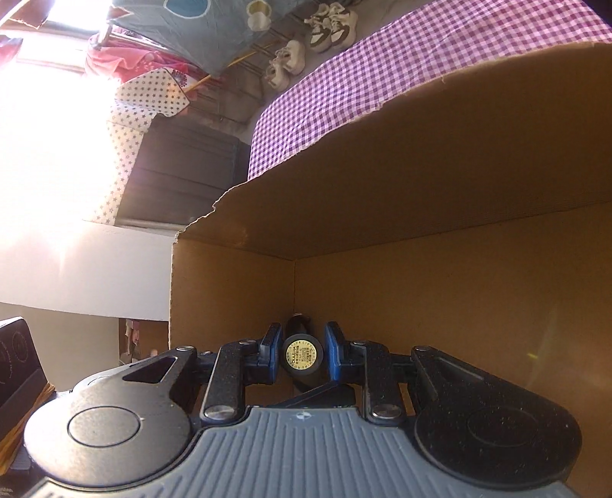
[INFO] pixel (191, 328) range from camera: 0.19 m
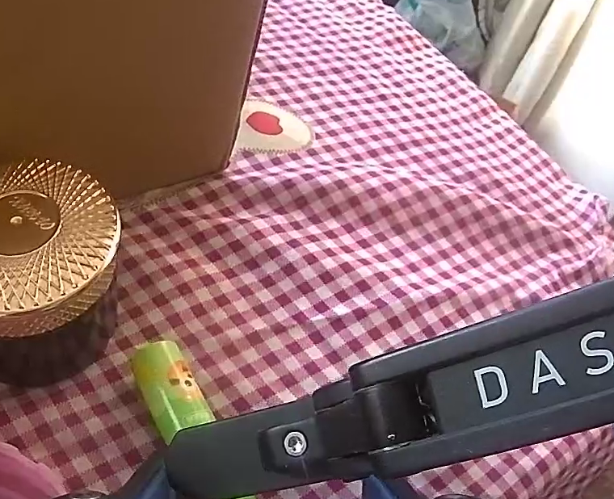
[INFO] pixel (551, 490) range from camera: 0.20 m
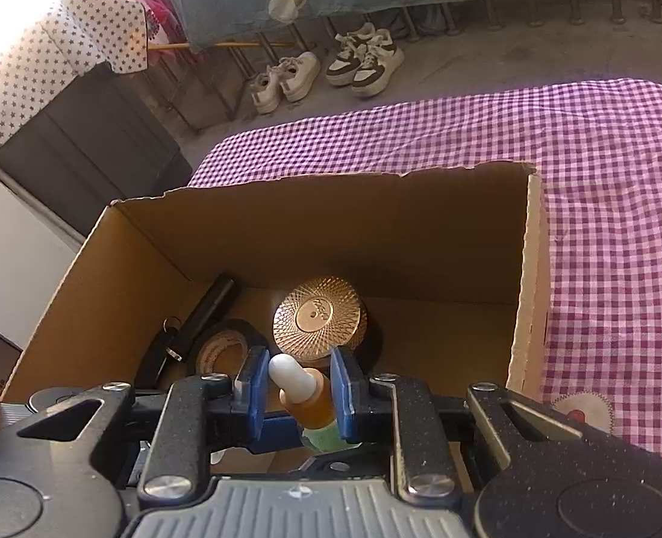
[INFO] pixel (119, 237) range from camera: 0.32 m
